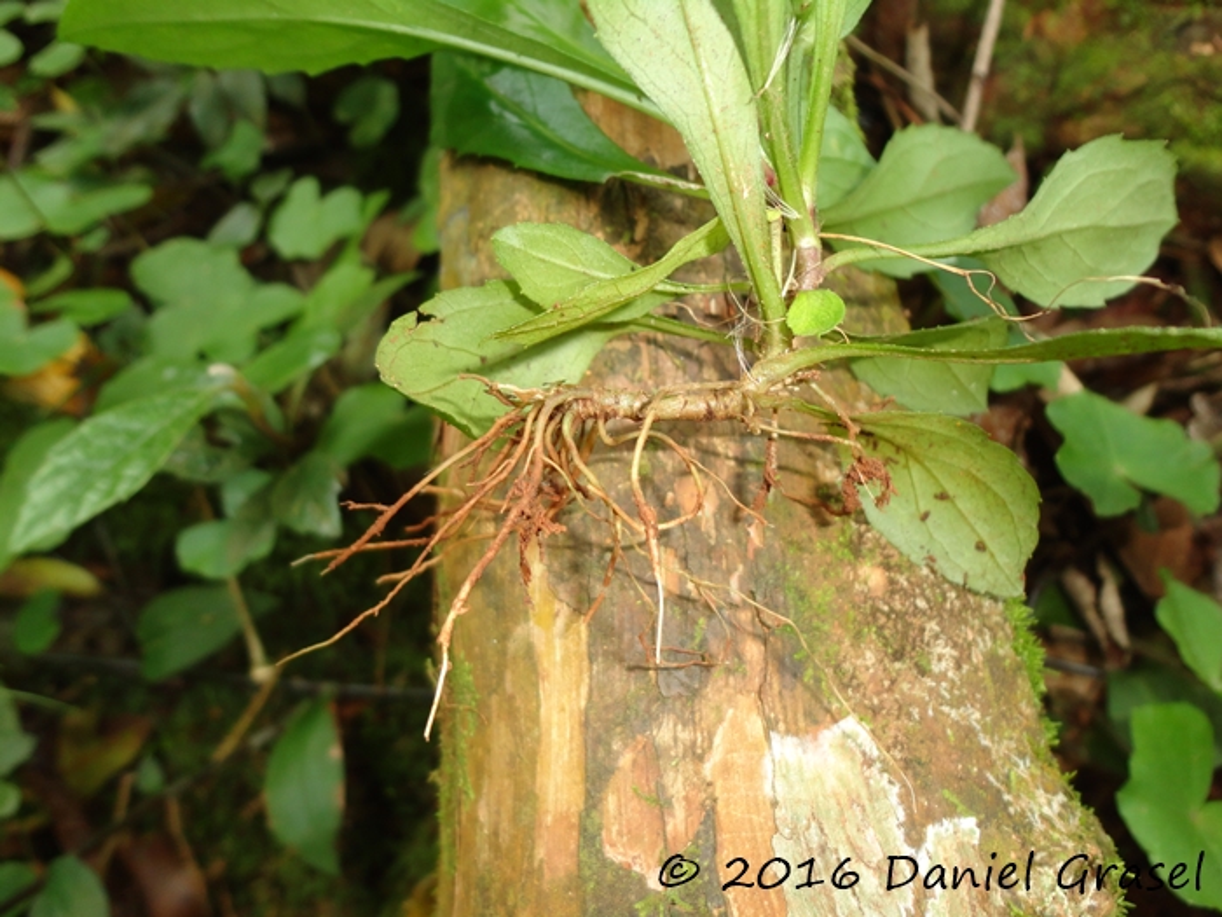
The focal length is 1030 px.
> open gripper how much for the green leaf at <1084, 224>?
Roughly 2.3 centimetres.
